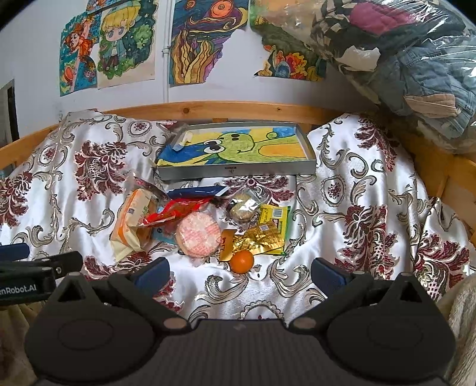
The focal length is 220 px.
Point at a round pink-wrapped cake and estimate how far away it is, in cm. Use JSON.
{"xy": [199, 233], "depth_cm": 34.7}
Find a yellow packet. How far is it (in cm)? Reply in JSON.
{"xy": [260, 239], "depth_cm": 35.2}
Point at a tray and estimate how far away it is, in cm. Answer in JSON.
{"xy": [228, 149], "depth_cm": 56.6}
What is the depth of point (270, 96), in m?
0.656
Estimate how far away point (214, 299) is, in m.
0.276
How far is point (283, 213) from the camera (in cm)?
39.7
